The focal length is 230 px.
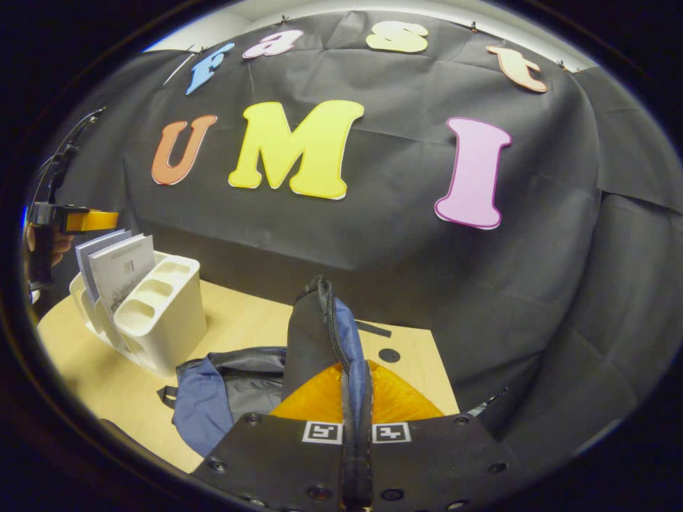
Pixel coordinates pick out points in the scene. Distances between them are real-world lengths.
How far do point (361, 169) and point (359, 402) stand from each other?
53.6 centimetres

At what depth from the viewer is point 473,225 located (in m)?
0.470

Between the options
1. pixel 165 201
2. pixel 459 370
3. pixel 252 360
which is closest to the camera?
pixel 252 360

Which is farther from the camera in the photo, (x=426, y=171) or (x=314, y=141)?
(x=314, y=141)

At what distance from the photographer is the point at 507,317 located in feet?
1.682

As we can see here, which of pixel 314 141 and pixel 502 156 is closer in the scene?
pixel 502 156

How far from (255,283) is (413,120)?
0.674 m

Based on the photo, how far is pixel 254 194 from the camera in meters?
0.608

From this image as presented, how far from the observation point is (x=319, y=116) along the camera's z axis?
1.684ft

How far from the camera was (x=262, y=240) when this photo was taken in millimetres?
628

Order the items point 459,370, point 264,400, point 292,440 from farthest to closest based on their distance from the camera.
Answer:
point 459,370
point 264,400
point 292,440

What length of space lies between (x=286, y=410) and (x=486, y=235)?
561 millimetres

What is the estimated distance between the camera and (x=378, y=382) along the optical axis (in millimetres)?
105

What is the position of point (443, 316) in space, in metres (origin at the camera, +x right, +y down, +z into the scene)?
(0.288, 0.189, 0.594)

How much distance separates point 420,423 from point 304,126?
0.669 m

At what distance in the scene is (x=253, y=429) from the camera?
0.180 ft

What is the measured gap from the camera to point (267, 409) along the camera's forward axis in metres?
0.314

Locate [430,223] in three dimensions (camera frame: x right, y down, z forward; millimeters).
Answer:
(200, -88, 504)

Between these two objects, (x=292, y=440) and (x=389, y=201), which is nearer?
(x=292, y=440)

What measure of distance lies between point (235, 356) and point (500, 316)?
2.216ft

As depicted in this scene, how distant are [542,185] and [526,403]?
74.0 cm

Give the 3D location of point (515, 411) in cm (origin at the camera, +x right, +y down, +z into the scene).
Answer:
(58.3, 57.4, 43.8)

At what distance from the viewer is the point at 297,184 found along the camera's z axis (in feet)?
1.883
